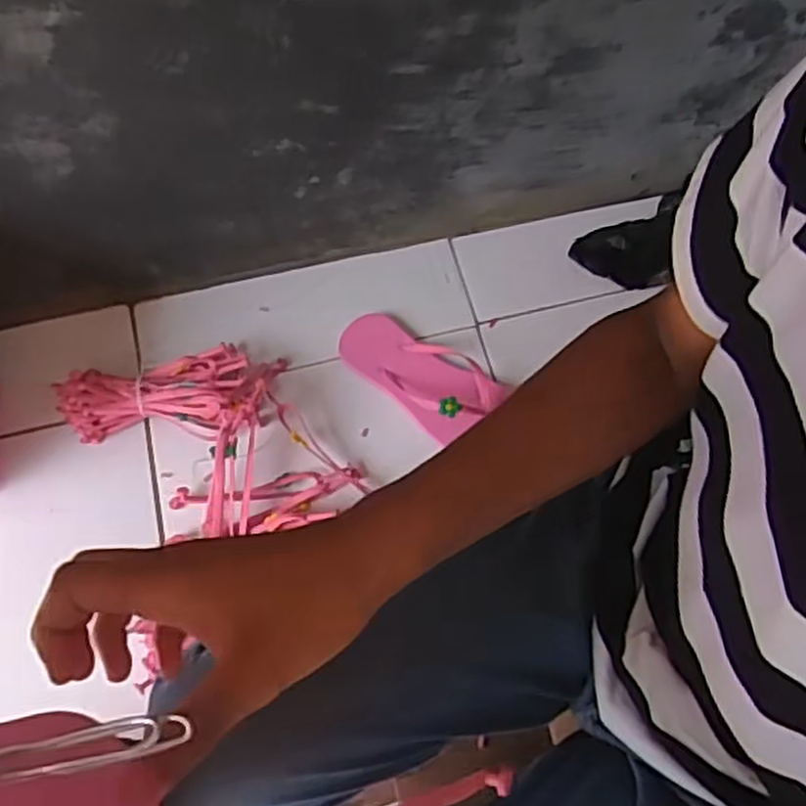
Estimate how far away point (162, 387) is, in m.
0.82
